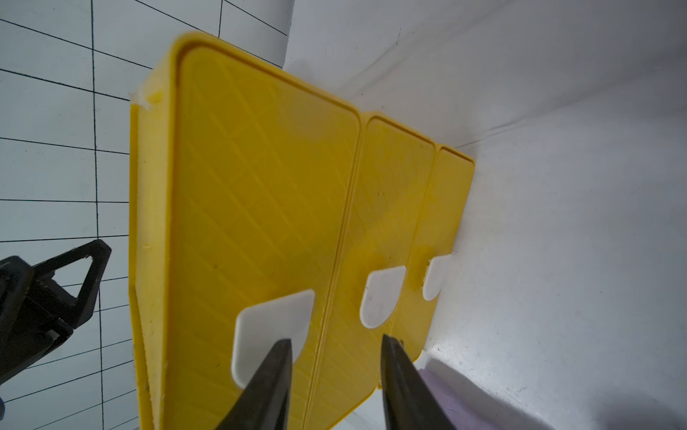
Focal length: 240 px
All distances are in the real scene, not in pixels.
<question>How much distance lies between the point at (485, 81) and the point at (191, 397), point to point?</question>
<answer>approx. 280 millimetres</answer>
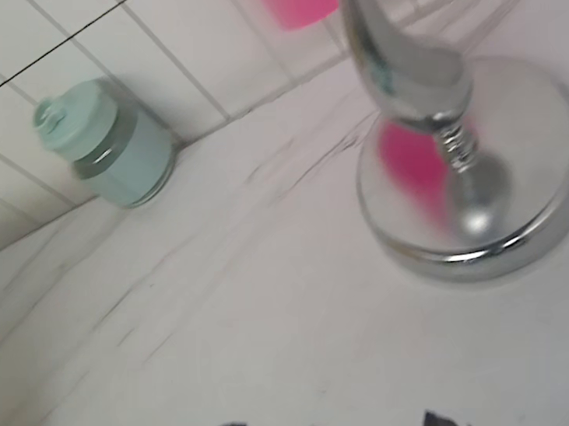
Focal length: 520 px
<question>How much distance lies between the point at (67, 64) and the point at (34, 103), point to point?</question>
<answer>approx. 53 millimetres</answer>
